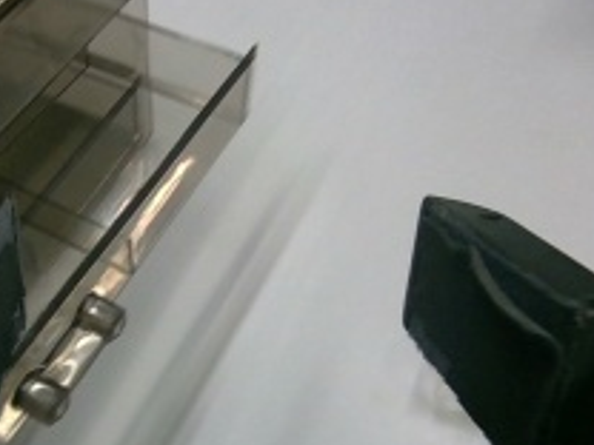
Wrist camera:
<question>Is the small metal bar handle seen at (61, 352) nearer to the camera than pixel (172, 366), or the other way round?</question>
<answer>the small metal bar handle seen at (61, 352)</answer>
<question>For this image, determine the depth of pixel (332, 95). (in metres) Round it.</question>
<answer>0.30 metres</answer>
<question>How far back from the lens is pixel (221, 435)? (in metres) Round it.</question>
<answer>0.19 metres</answer>
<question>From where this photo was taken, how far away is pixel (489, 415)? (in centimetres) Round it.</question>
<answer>9 centimetres</answer>
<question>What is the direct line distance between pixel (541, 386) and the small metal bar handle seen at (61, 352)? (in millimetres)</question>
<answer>105 millimetres</answer>
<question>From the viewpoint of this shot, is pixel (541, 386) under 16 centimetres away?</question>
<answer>yes</answer>
